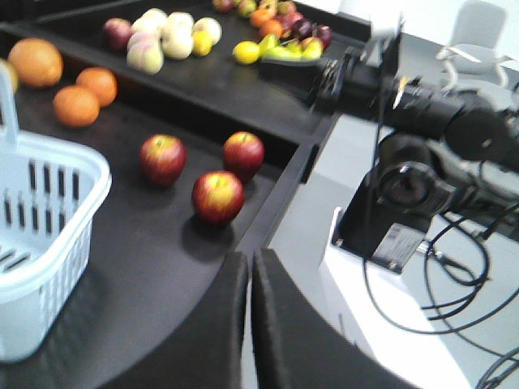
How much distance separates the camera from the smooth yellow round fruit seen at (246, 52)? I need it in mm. Looks like 1171 mm.
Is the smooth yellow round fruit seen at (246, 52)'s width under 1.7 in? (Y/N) N
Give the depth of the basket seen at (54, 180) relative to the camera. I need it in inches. I'd estimate 17.9 in.
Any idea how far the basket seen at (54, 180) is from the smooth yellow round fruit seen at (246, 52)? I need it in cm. It comes to 83.2 cm.
